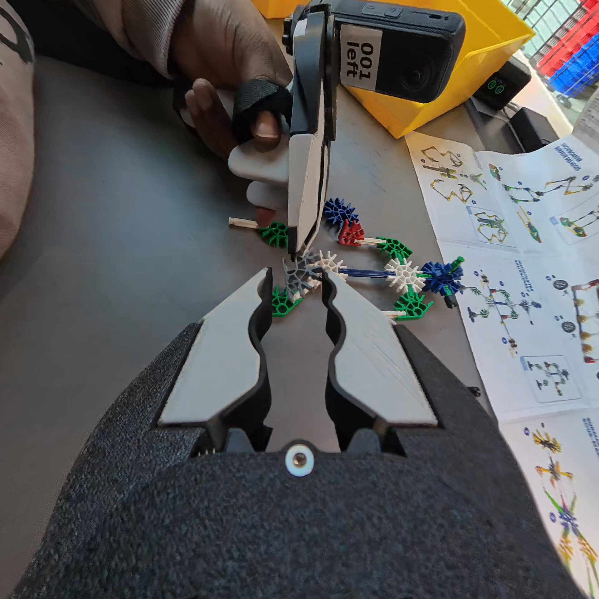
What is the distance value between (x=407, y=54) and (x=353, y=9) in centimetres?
5.0

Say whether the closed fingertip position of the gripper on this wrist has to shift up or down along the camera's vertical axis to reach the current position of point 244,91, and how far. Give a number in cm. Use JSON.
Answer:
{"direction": "up", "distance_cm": 11.3}

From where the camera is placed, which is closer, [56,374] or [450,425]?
[450,425]

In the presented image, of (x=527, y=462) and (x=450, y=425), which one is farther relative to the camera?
(x=527, y=462)

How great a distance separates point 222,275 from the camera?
7.46 inches

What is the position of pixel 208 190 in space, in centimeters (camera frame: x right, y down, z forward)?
(-7.7, -9.2, 21.3)

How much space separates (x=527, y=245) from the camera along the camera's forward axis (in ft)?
1.112

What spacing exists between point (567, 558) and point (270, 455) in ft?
1.003

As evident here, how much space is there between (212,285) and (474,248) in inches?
12.03

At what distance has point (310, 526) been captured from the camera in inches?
1.70

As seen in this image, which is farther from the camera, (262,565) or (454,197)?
(454,197)

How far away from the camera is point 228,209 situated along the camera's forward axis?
0.213m

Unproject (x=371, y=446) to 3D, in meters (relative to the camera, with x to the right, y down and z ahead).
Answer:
(0.016, 0.034, 0.058)

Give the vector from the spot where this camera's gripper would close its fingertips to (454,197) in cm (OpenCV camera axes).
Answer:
(20.3, -11.9, 17.8)

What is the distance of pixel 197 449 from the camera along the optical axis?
0.190ft

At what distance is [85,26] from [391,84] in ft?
0.829

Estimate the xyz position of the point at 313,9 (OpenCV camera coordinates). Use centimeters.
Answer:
(0.9, -18.4, 16.0)

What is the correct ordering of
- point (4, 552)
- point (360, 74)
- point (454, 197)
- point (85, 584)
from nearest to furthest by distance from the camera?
point (85, 584)
point (4, 552)
point (360, 74)
point (454, 197)

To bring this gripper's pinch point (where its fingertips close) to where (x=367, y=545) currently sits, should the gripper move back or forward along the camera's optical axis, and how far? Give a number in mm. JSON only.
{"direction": "back", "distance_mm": 111}

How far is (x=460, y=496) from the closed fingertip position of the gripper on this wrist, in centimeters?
12.1

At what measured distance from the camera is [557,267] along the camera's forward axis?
33.1 centimetres

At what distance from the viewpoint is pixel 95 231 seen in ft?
0.564

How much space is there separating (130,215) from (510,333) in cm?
37.3

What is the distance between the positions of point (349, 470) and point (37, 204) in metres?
0.238

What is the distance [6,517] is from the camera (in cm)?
11.3

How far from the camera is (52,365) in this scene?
13.8 centimetres

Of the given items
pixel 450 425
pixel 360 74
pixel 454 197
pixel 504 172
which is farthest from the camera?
pixel 504 172
